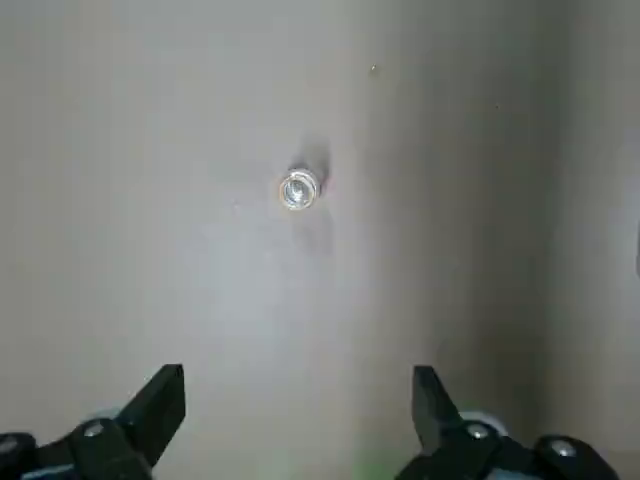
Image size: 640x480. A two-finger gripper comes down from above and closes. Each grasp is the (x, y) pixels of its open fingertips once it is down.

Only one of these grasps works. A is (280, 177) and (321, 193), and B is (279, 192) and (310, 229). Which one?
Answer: A

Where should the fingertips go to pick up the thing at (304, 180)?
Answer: [[283, 170], [315, 208]]

